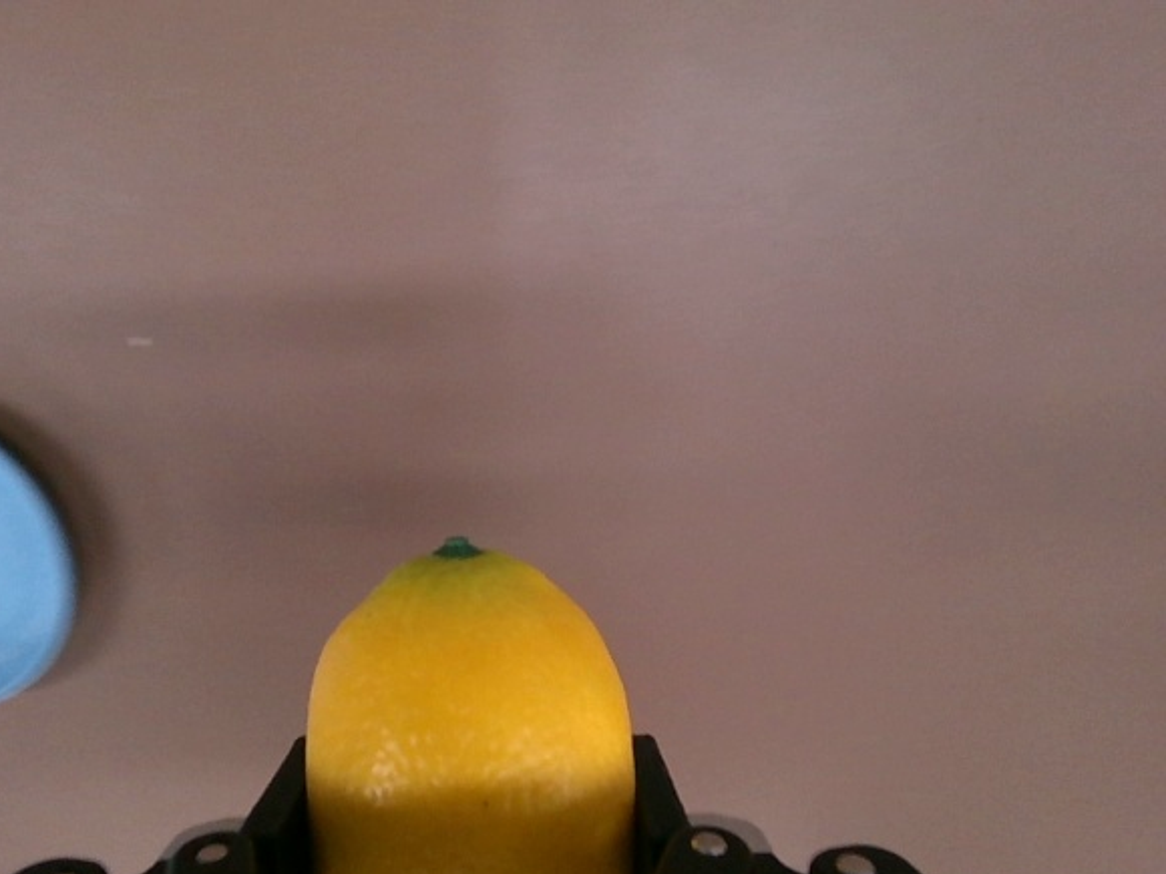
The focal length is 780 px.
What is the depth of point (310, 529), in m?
0.45
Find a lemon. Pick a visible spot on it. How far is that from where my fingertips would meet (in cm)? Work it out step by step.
Where the fingertips would meet: at (476, 768), depth: about 16.4 cm
Lemon: at (471, 758), depth: about 11.5 cm
Forward = object depth - fingertip depth = 11.5 - 16.4 = -4.9 cm
Right of the fingertips: about 0.2 cm
Down from the fingertips: about -1.9 cm
Total distance = sqrt(forward^2 + right^2 + down^2) = sqrt((-4.9)^2 + 0.2^2 + (-1.9)^2) = 5.3 cm
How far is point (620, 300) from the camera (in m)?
0.41
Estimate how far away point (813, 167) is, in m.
0.38
